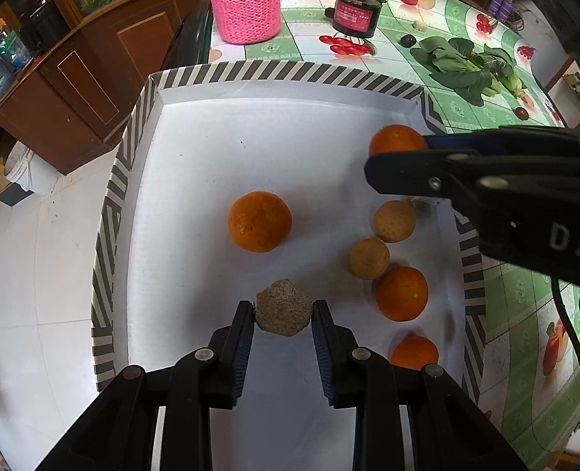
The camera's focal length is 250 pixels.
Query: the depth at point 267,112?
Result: 17.3cm.
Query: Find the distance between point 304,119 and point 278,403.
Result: 19.6cm.
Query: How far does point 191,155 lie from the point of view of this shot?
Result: 15.7cm.
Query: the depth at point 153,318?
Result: 12.5cm.
